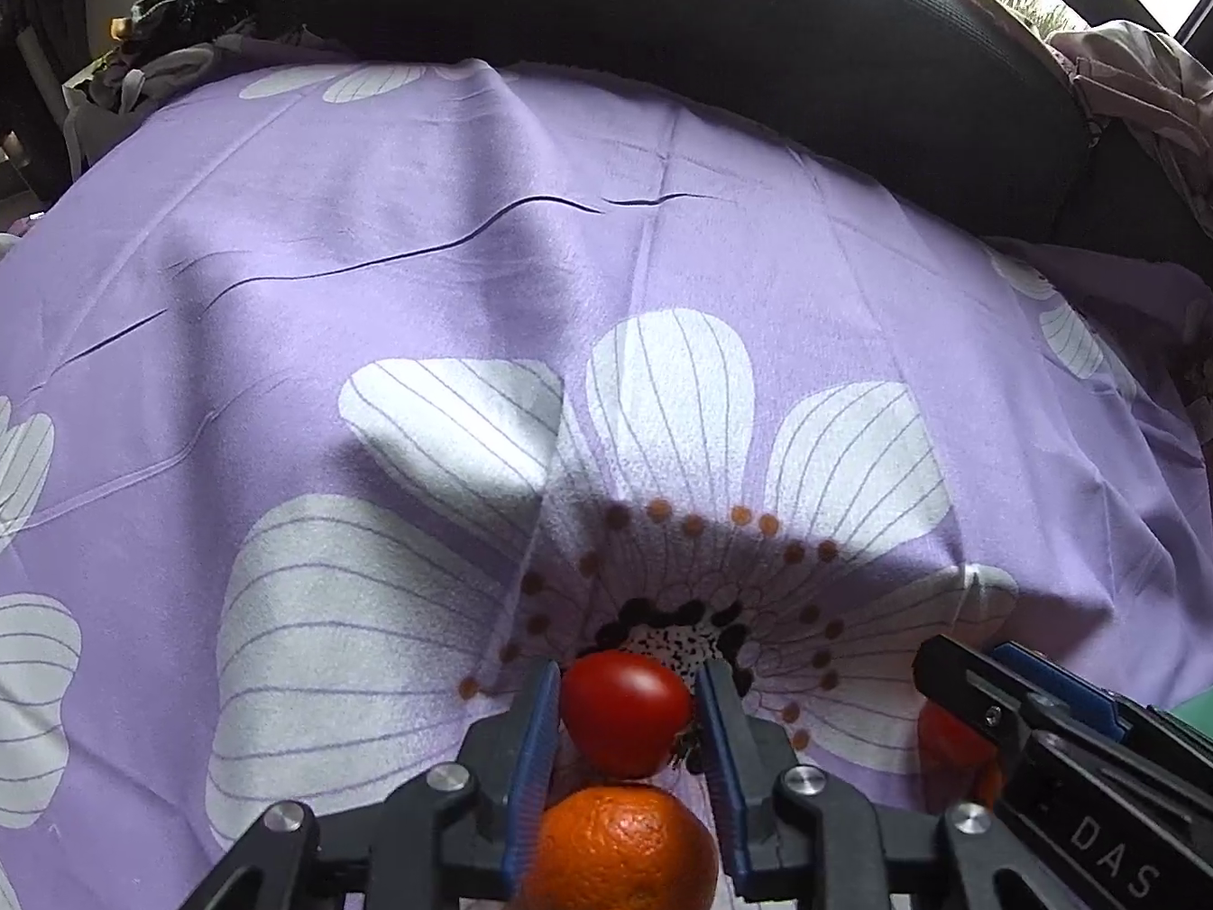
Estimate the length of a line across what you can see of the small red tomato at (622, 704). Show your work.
Physical size ≈ 2.7 cm
Endpoints: (590, 762), (649, 658)
Size in the image = sqrt((649 - 590)^2 + (762 - 658)^2) = 120 px
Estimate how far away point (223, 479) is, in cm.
11.3
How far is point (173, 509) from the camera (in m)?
0.123
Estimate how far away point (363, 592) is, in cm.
11.4
